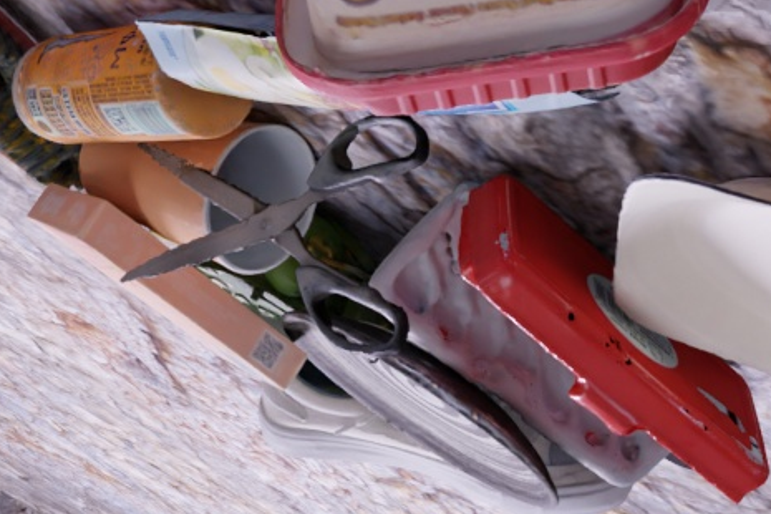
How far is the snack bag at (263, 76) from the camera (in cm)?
62.2
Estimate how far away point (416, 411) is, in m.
0.812
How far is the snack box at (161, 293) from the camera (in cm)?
84.9
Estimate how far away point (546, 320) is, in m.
0.695
